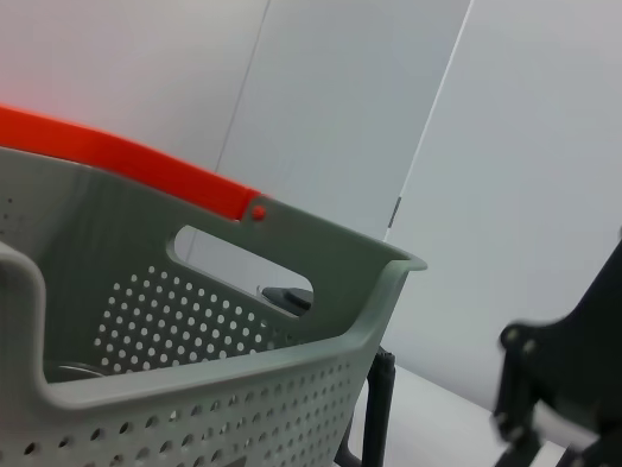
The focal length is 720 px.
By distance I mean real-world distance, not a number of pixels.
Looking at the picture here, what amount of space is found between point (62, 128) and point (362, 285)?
21.2 cm

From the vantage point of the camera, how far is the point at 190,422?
0.225m

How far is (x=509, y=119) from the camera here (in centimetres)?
91.0

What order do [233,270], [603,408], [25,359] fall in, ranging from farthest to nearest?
1. [233,270]
2. [603,408]
3. [25,359]

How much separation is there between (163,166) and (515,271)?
0.557m

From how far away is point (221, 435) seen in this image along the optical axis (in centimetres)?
24.6

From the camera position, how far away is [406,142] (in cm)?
93.3

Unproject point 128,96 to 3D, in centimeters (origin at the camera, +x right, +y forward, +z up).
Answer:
(-12.6, 51.1, 9.5)

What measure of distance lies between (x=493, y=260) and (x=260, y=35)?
0.456 m

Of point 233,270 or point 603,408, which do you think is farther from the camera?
point 233,270

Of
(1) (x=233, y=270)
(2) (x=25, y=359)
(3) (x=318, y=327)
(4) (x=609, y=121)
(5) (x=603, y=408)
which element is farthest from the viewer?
(4) (x=609, y=121)

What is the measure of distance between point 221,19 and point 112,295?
0.751ft

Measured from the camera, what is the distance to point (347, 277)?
0.424 m

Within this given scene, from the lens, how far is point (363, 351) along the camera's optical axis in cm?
34.1

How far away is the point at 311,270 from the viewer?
1.432 feet

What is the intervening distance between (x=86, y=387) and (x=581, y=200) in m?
0.791

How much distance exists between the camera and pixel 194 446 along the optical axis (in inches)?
9.18

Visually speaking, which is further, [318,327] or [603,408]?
[318,327]

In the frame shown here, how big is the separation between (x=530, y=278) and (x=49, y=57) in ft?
2.102

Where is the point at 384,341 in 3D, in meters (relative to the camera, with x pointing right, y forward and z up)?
(0.100, 0.987, -0.149)

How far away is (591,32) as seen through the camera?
2.840 feet

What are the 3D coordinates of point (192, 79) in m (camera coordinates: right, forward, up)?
(-0.090, 0.560, 0.118)

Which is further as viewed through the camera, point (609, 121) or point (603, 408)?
point (609, 121)
